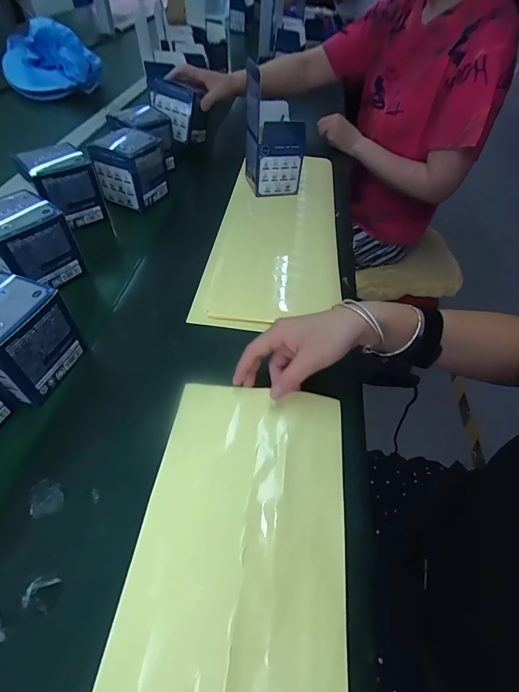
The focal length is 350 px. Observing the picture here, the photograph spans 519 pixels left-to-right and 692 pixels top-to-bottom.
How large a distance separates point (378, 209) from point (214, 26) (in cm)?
73.5

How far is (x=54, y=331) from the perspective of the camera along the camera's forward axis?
1.123 ft

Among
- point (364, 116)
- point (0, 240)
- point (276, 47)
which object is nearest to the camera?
point (0, 240)

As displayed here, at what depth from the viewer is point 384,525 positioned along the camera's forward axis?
0.425 m

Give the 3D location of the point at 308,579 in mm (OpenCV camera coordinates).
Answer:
(37, 176, 263)

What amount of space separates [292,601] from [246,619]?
34 mm

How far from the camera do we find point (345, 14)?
146.2 centimetres

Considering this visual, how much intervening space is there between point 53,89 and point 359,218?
82.4 cm

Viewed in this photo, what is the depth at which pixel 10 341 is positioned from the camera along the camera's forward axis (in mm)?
301

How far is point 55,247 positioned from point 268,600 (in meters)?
0.432

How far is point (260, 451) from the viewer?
0.319 metres

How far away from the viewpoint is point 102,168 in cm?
54.7

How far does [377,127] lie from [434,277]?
0.426 m

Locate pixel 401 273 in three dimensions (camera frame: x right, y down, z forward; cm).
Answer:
(40.1, -20.2, 95.1)

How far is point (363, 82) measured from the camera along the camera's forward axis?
0.774 meters

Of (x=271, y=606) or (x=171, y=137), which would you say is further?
(x=171, y=137)

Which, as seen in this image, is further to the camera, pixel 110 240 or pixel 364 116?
pixel 364 116

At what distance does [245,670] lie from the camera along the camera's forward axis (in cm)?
23.6

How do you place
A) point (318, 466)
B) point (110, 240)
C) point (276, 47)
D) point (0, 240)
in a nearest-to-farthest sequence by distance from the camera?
point (318, 466) → point (0, 240) → point (110, 240) → point (276, 47)

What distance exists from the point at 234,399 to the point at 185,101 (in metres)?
0.594

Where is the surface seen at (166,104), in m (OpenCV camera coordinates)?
(-0.174, -0.455, 0.650)

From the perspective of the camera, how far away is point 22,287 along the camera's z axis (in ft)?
1.076

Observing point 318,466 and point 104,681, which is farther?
point 318,466
